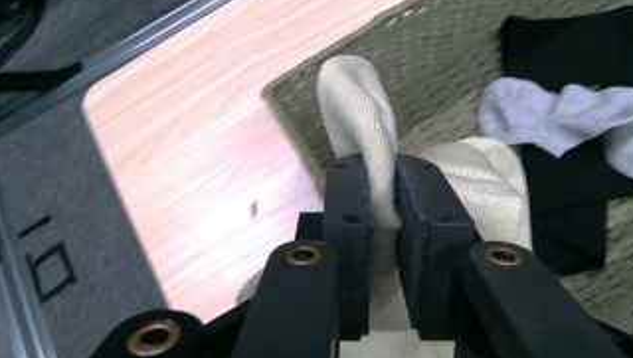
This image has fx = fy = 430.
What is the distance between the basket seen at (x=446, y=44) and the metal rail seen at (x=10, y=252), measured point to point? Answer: It comes to 1255 mm.
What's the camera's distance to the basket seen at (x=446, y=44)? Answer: Its depth is about 372 mm.
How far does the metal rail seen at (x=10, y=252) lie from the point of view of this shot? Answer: Maybe 1178 mm.
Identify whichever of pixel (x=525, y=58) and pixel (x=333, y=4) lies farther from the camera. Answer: I'd go with pixel (x=333, y=4).
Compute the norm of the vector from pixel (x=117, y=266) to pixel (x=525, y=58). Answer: 1055 mm or so.
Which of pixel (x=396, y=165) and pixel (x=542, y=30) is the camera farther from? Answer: Probably pixel (x=542, y=30).
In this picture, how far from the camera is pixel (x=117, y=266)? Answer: 1109 mm, roughly.
